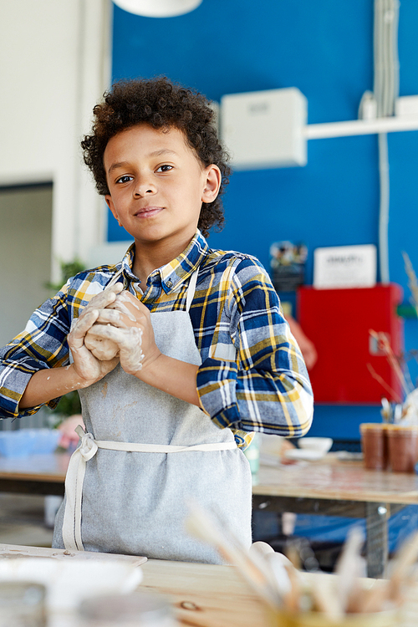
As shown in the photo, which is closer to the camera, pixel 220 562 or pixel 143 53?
pixel 220 562

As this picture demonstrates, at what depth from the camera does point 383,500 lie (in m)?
1.59

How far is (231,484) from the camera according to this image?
875mm

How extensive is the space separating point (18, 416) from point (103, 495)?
222 mm

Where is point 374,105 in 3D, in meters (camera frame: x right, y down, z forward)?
(0.96, -1.20, 3.76)

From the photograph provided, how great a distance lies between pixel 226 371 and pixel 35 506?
1.49m

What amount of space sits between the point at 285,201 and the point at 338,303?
75cm

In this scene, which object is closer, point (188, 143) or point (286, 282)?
point (188, 143)

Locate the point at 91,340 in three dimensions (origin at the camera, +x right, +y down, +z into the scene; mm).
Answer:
(-157, 36, 870)

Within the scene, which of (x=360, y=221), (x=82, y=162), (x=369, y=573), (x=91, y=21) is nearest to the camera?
(x=82, y=162)

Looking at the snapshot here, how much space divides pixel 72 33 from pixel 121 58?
368 mm

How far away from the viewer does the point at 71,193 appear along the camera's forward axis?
4.37 meters

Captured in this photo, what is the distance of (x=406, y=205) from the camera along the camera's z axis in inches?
145

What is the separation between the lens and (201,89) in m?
4.23

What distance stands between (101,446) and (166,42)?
3978mm

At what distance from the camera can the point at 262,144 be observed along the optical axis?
3.88m

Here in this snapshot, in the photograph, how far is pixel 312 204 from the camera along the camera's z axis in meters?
3.89

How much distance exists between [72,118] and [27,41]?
1.93ft

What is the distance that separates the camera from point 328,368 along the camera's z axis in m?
3.64

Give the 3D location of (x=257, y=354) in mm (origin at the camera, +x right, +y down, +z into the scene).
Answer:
(64, 54, 860)

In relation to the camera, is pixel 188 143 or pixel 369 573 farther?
pixel 369 573

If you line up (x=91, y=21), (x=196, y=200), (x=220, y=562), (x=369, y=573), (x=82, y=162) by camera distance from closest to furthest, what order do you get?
(x=220, y=562) < (x=196, y=200) < (x=82, y=162) < (x=369, y=573) < (x=91, y=21)

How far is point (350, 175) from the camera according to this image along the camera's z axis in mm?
3836
